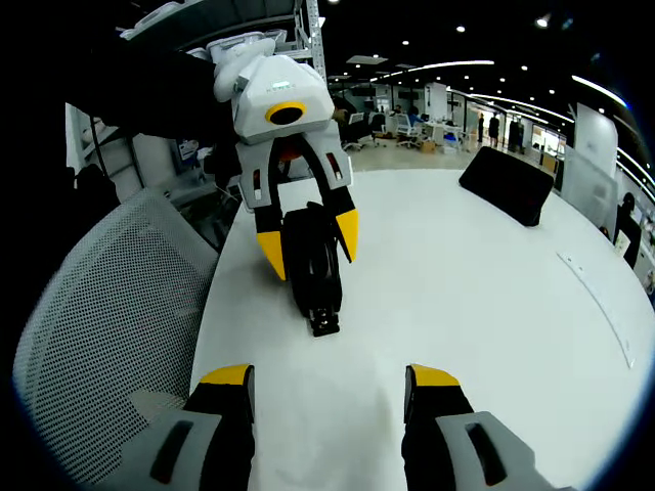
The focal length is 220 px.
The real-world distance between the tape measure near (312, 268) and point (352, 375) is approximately 94 mm.
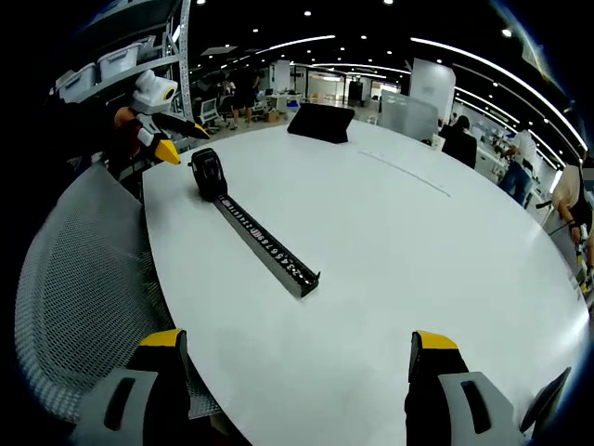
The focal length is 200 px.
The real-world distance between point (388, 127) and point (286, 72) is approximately 5155 mm.
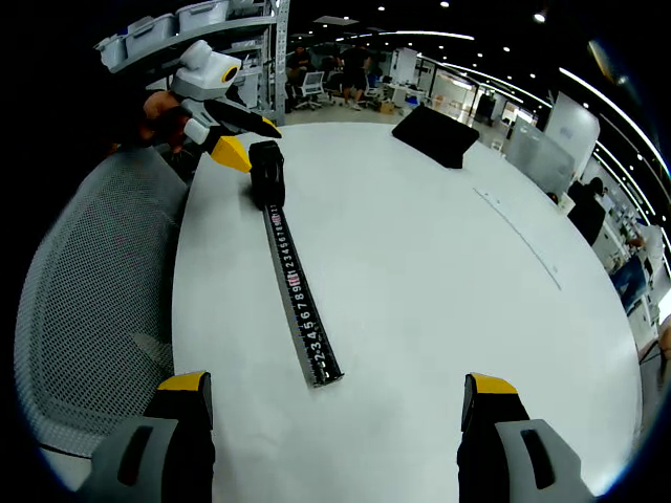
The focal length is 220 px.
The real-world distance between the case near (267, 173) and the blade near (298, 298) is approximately 181 mm.
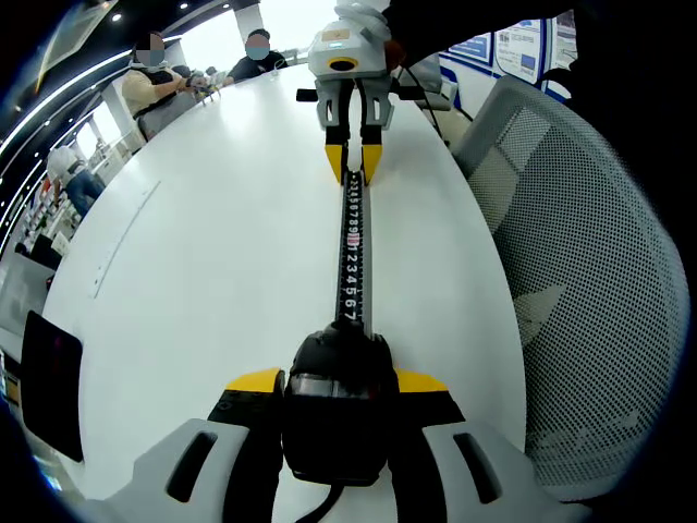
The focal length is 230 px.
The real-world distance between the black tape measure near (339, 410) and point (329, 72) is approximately 271 mm.
